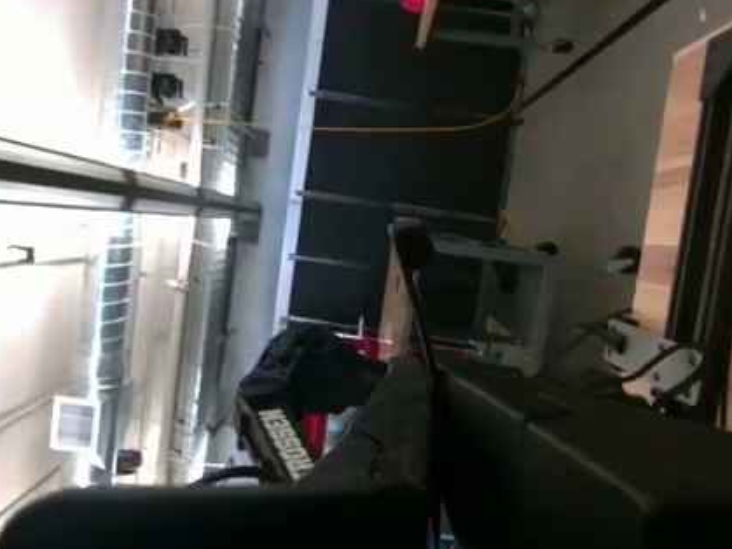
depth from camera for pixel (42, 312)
I'd estimate 3410 mm.
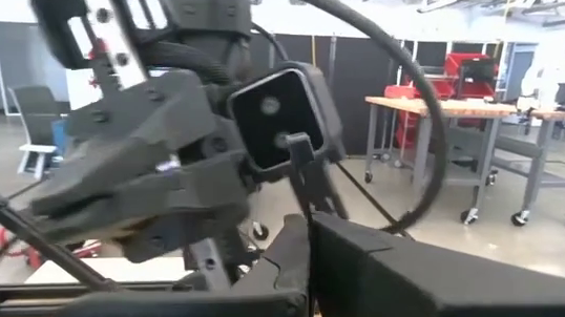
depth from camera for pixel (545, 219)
I'd estimate 3006 mm.
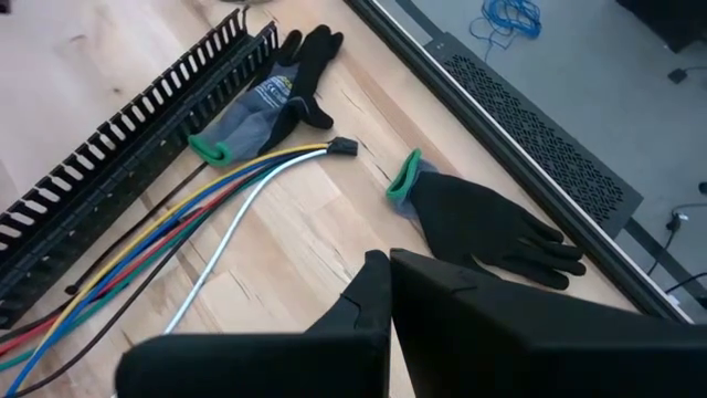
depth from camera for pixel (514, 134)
I'd estimate 794 mm.
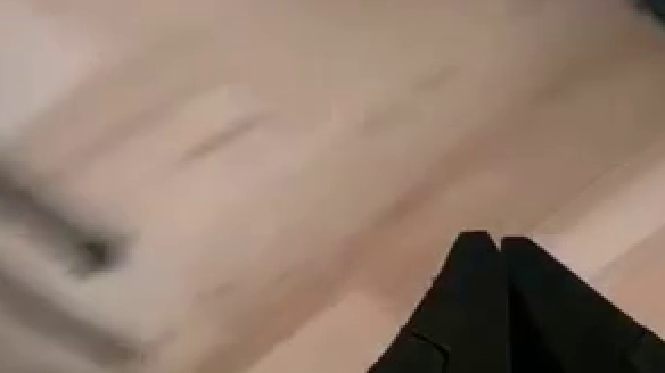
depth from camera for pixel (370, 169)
I'd estimate 184 mm.
